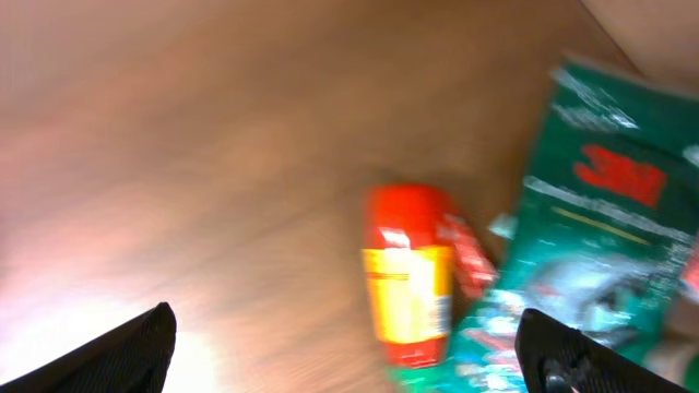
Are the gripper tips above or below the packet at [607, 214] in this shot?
The gripper tips appear below the packet at [607, 214] in the shot.

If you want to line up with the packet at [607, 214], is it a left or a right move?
I'm going with right.

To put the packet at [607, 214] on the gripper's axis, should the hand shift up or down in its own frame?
Shift down.

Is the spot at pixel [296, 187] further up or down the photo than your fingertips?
In the photo, the spot at pixel [296, 187] appears further up.

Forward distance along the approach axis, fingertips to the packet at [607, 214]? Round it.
Something like 17 cm.

